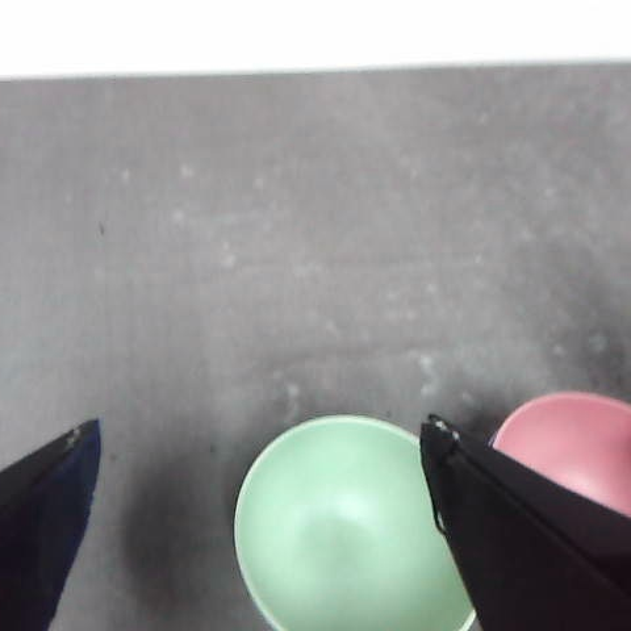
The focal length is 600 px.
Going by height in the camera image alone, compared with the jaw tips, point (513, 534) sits lower.
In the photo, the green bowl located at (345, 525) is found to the right of the gripper.
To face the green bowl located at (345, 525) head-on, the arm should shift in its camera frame down.
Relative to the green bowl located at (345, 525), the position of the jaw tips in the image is higher.
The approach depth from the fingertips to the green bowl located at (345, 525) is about 22.8 centimetres.
